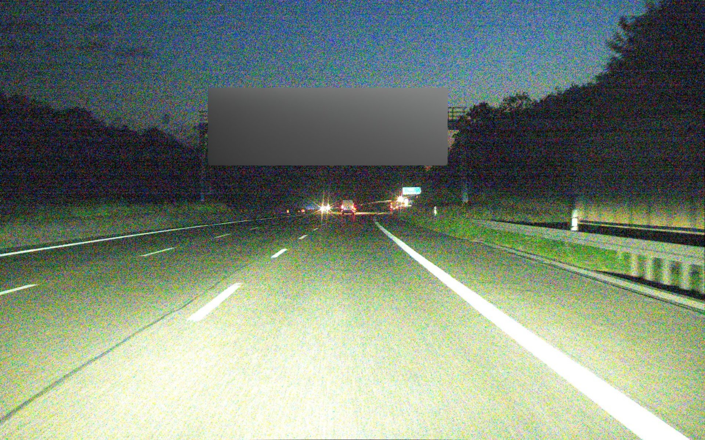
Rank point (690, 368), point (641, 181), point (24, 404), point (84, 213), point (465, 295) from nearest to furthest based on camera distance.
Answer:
point (24, 404) → point (690, 368) → point (465, 295) → point (641, 181) → point (84, 213)

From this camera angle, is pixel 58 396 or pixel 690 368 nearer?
pixel 58 396

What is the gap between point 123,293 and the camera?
2022 cm

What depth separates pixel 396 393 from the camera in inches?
394

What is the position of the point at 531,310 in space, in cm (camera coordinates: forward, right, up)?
(1791, 258, -134)

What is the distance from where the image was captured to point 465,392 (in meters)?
10.2

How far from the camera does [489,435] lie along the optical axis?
27.1 ft

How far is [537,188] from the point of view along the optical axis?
66950 millimetres

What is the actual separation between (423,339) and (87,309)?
215 inches

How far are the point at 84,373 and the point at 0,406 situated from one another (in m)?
1.85

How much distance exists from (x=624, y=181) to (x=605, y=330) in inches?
807

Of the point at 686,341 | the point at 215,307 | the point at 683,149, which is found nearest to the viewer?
the point at 686,341

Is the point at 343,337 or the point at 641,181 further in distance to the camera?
the point at 641,181

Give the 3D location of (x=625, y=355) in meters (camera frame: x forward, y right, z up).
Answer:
(12.67, 2.78, -1.40)

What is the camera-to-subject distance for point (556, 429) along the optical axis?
339 inches

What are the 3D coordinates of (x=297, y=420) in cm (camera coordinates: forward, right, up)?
(881, -37, -143)

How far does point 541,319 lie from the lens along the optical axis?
16421mm

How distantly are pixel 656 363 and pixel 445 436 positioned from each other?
4572 mm

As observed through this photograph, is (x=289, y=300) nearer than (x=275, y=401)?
No

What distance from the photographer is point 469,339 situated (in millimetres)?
14067

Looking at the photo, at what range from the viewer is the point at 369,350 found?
12.9m

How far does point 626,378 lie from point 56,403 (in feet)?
16.0

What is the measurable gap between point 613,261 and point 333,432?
2015cm
